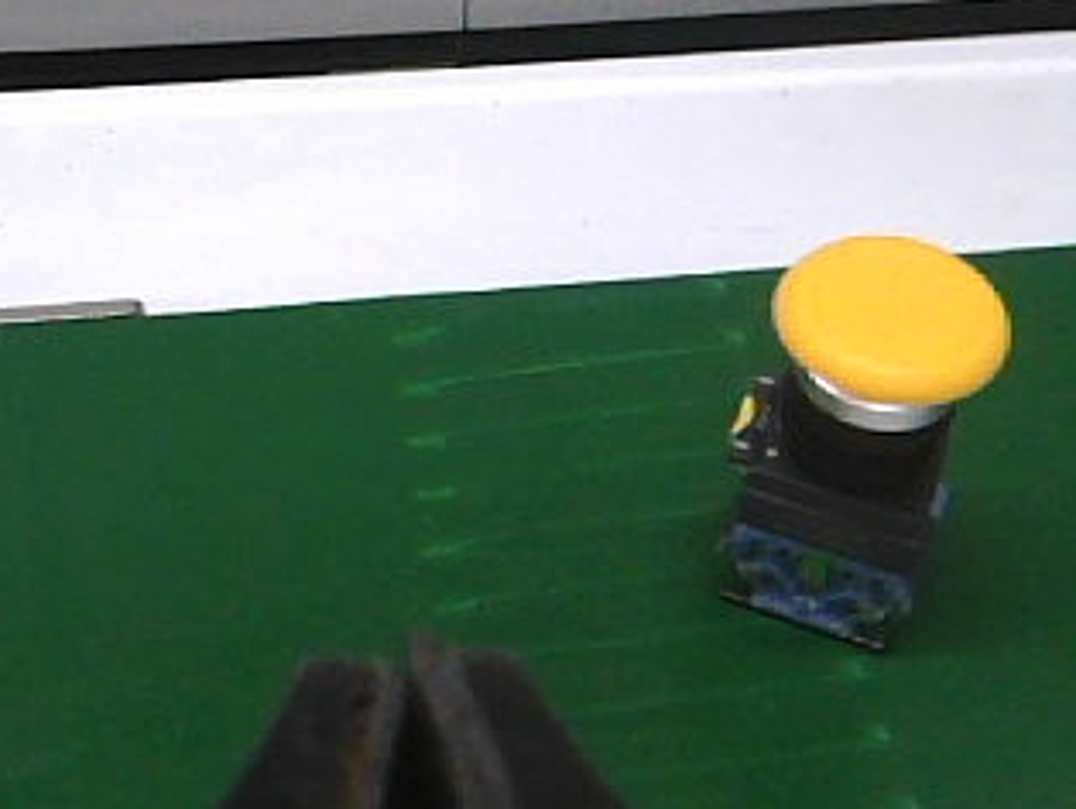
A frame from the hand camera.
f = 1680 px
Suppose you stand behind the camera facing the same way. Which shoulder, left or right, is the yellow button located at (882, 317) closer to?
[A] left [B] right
B
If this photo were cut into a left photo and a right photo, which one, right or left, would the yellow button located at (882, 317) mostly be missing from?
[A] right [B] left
B
